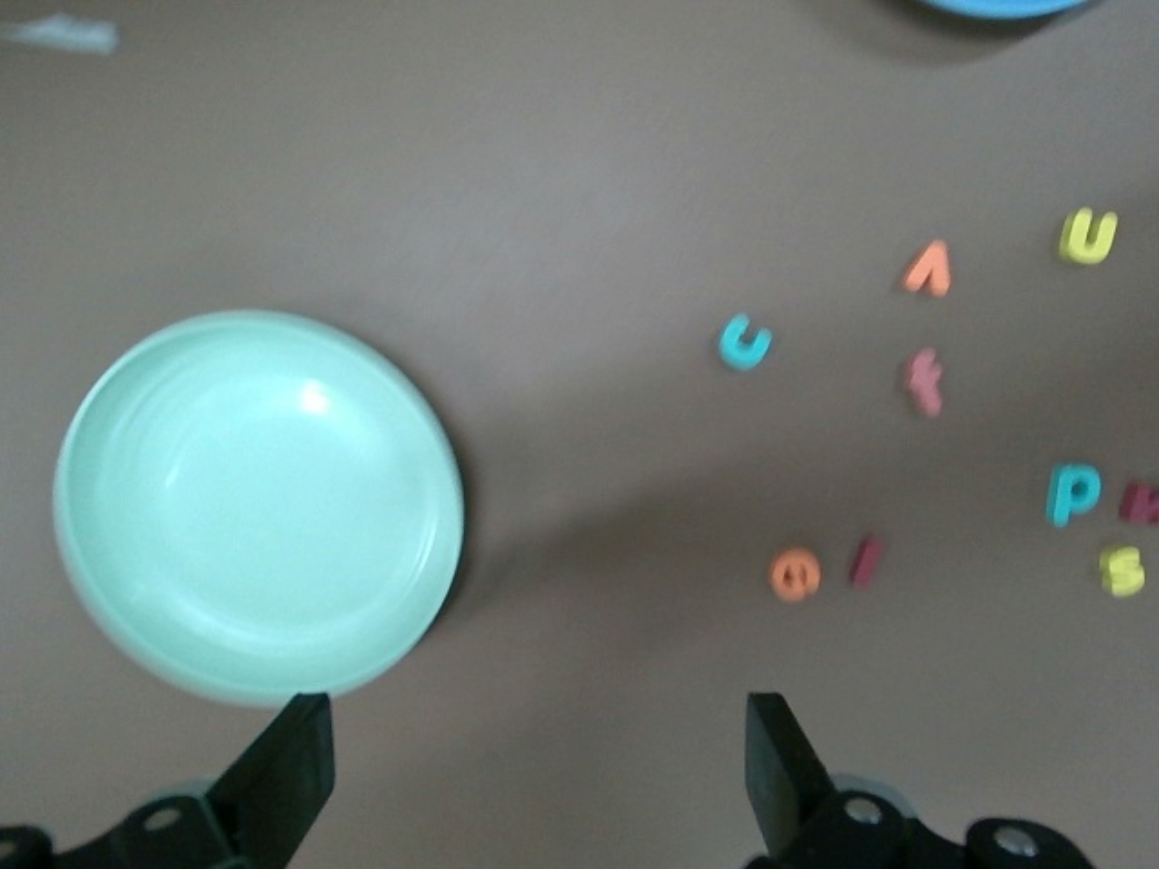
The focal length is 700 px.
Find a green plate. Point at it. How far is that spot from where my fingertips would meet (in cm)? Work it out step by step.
Where the fingertips would meet: at (541, 707), depth: about 16.4 cm
Green plate: at (259, 493), depth: about 36.3 cm
Forward = object depth - fingertip depth = 36.3 - 16.4 = 19.9 cm
Right of the fingertips: about -15.8 cm
Down from the fingertips: about -3.6 cm
Straight-line distance = sqrt(forward^2 + right^2 + down^2) = sqrt(19.9^2 + (-15.8)^2 + (-3.6)^2) = 25.7 cm
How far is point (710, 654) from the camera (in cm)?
39.4
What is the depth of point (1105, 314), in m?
0.37
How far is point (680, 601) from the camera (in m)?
0.39
